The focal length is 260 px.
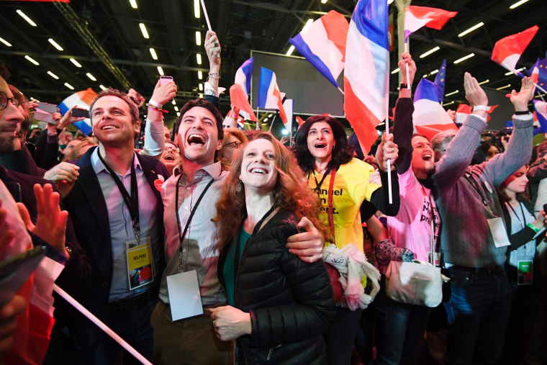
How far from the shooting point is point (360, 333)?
2305 mm

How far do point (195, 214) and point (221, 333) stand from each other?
699 millimetres

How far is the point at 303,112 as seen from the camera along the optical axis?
24.3ft

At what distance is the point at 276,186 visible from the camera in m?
1.42

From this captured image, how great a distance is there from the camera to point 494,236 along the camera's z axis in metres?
2.04

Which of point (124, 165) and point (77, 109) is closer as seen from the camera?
point (124, 165)

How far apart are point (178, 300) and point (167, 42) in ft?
37.4

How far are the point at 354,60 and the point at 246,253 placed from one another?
4.42ft

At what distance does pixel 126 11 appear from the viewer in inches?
310

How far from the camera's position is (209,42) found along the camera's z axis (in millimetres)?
2156

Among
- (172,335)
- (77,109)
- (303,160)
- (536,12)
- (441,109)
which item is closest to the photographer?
(172,335)

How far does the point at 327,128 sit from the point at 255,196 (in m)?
0.92

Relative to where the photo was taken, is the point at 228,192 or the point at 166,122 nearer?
the point at 228,192

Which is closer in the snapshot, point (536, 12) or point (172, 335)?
point (172, 335)

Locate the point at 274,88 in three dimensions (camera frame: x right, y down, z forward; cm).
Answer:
(2, -166, 465)

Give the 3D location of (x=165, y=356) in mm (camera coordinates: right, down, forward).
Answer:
(-594, 962, 1461)

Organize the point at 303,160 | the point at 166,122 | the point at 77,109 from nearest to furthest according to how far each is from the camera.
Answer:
the point at 303,160 < the point at 77,109 < the point at 166,122

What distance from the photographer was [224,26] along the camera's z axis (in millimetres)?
8297

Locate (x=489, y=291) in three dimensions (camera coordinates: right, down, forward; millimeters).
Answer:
(1618, 816, 1986)

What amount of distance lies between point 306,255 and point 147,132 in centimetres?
176

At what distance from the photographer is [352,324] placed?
1666mm

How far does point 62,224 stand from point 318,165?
157cm

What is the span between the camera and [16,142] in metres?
1.08
